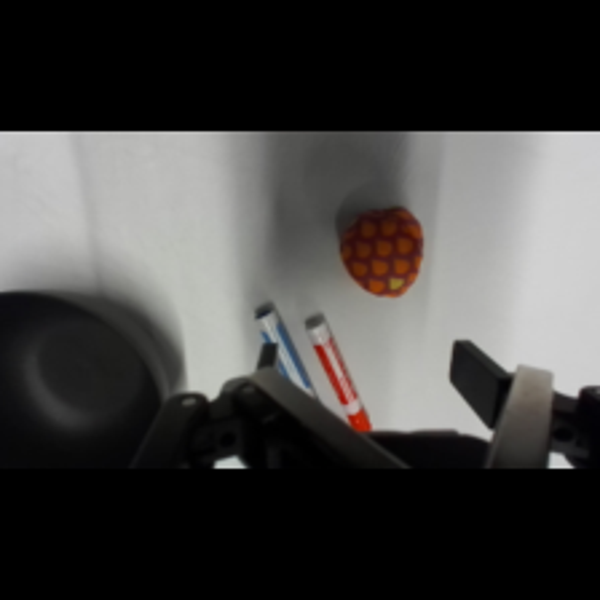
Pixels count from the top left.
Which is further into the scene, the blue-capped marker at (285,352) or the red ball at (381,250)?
blue-capped marker

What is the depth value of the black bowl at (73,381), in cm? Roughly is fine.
29

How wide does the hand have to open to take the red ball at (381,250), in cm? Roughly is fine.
5

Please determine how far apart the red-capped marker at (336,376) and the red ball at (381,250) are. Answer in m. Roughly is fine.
0.12

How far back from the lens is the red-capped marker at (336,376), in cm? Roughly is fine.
28

